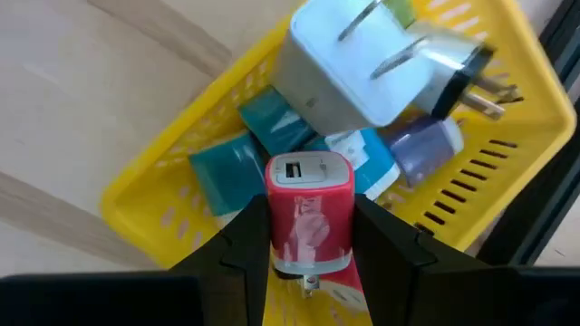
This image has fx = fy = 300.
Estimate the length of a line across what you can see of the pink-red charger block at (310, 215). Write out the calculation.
Actual span ~ 4.2 cm
Opposite edges: (308, 151), (313, 274)
Span in pixels = sqrt((313 - 308)**2 + (274 - 151)**2) = 123 px
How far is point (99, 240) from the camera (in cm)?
14.1
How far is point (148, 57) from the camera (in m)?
0.133
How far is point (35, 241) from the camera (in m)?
0.135
